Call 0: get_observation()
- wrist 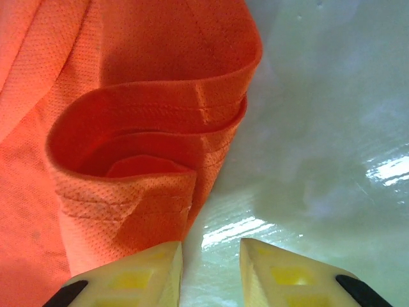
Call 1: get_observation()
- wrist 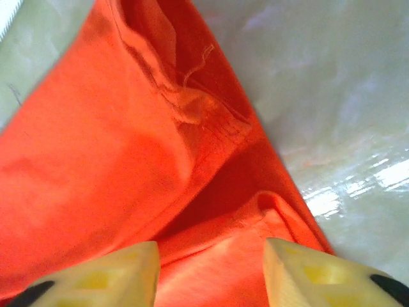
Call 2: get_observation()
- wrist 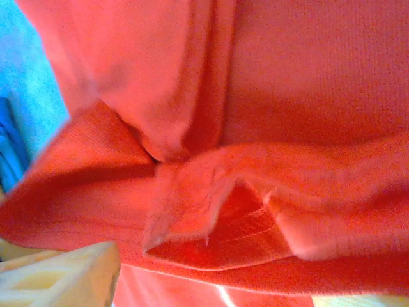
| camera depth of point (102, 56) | 14.1 cm |
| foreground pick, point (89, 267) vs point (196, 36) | point (89, 267) |
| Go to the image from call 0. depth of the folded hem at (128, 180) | 7.6 cm |
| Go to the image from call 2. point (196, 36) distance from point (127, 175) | 7.6 cm |
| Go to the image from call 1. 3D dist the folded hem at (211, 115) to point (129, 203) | 8.0 cm |
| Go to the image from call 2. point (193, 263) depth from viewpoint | 9.4 cm |
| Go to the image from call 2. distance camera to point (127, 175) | 13.1 cm |
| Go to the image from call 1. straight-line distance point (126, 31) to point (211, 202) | 9.7 cm |
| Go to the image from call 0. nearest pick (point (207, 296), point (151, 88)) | point (151, 88) |
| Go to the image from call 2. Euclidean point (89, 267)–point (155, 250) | 2.9 cm |
